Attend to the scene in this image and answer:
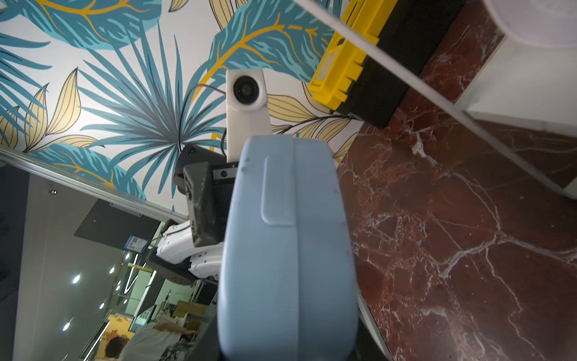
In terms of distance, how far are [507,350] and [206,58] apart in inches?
28.04

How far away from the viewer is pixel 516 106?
0.381 feet

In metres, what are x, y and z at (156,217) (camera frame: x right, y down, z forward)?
(-0.442, 0.130, 0.707)

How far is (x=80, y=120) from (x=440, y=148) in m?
0.87

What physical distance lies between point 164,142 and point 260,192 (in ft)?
2.17

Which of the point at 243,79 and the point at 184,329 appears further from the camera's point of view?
the point at 184,329

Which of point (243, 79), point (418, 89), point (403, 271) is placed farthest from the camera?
point (403, 271)

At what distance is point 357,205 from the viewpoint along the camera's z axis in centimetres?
46.9

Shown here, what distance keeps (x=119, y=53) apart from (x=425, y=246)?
775 millimetres

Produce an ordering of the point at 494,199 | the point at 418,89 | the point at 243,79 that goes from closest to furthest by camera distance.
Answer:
the point at 418,89 < the point at 243,79 < the point at 494,199

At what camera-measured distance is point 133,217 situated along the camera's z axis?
80.2cm

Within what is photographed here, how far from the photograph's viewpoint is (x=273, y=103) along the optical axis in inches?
23.97

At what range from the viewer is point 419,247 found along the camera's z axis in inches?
11.95

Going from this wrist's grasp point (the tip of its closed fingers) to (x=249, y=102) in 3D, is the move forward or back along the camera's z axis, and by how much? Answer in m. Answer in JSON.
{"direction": "forward", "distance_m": 0.089}

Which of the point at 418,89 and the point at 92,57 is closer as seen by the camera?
the point at 418,89

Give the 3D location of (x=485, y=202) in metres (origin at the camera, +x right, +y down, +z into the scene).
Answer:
(0.249, 0.028, 0.250)

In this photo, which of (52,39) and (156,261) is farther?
(52,39)

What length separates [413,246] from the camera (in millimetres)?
312

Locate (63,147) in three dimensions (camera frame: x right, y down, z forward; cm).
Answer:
(-65.1, -8.3, 59.9)

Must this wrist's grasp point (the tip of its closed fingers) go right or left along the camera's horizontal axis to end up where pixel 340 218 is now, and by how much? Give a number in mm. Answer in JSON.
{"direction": "right", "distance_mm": 19}

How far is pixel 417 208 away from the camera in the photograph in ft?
1.08

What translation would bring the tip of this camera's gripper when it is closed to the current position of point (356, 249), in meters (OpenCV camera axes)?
(0.151, 0.088, 0.324)

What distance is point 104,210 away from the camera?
2.507ft

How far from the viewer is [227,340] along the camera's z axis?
0.06 meters

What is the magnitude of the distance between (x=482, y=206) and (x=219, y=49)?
2.032 ft

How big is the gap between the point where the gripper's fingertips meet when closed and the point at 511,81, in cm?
17.6
